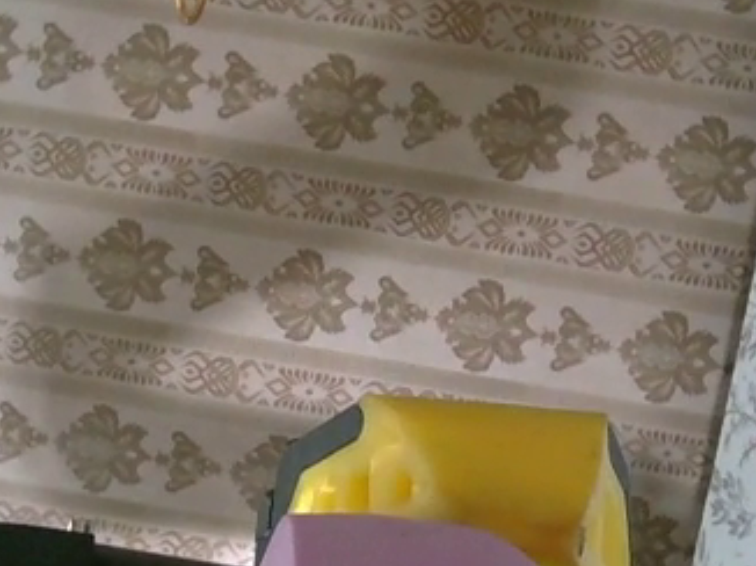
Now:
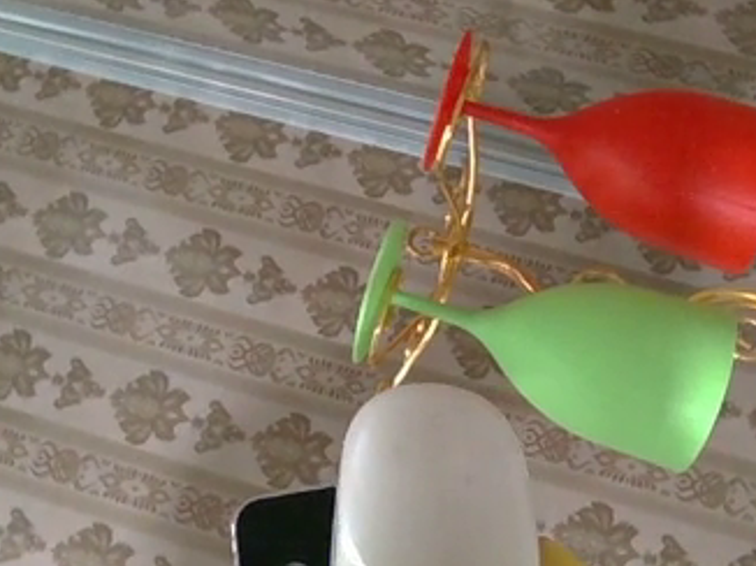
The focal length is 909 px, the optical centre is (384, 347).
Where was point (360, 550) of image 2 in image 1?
moved
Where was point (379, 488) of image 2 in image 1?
moved
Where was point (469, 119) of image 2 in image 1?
out of view
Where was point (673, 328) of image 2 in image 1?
out of view
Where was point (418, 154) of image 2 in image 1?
out of view
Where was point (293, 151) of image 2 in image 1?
out of view
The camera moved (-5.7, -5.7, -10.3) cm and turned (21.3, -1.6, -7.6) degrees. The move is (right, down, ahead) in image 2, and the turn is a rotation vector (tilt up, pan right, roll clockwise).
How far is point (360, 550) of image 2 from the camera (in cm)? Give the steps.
Same point in image 1: it moved, so can't triangulate
Depth ≈ 8.5 cm
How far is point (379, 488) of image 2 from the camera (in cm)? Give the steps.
Same point in image 1: it moved, so can't triangulate
Depth ≈ 8.8 cm
